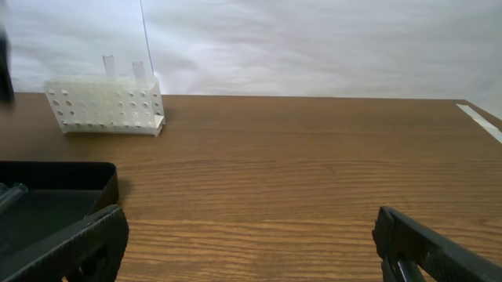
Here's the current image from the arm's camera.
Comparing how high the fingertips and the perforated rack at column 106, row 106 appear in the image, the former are lower.
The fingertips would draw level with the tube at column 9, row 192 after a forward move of 15 cm.
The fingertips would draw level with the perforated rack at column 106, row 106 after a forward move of 32 cm.
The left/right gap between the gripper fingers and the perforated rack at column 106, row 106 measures 27 cm left.
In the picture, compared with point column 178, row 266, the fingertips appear higher.
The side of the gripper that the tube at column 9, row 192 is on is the left.
